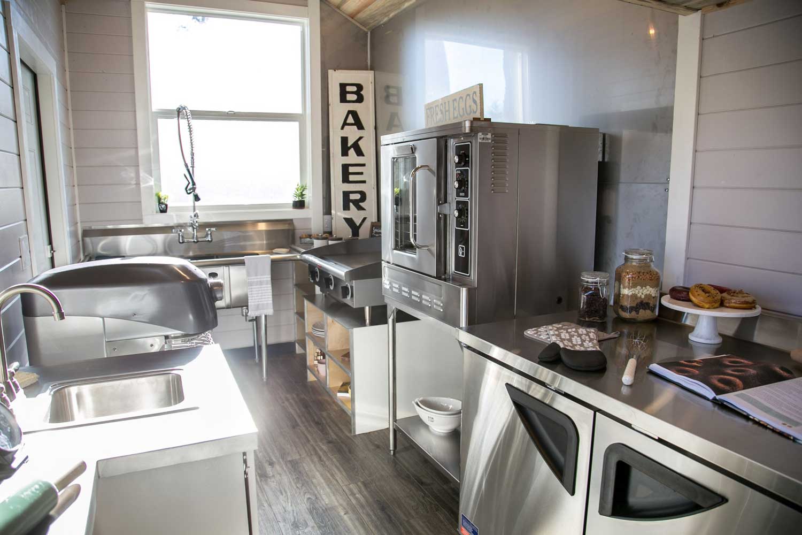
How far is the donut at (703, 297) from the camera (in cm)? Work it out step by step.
Edge pixels: (688, 295), (721, 295)
True span ≈ 9.9 cm
Span in pixels = 721 − 688 = 33 px
Focal length ≈ 560 px
Depth = focal length × true span / span in pixels = 560 × 9.9 / 33 = 168.0 cm
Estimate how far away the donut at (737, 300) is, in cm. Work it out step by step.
Edge pixels: (721, 300), (756, 301)
True span ≈ 10.5 cm
Span in pixels = √((756 − 721)² + (301 − 300)²) = 35 px
Depth = focal length × true span / span in pixels = 560 × 10.5 / 35 = 168.0 cm
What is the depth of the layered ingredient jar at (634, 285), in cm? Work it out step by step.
Edge pixels: (641, 249), (636, 321)
True span ≈ 25.1 cm
Span in pixels = √((641 − 636)² + (321 − 249)²) = 72 px
Depth = focal length × true span / span in pixels = 560 × 25.1 / 72 = 195.2 cm
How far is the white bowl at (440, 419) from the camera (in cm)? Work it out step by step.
Edge pixels: (414, 406), (460, 417)
True span ≈ 22.7 cm
Span in pixels = √((460 − 414)² + (417 − 406)²) = 47 px
Depth = focal length × true span / span in pixels = 560 × 22.7 / 47 = 270.5 cm
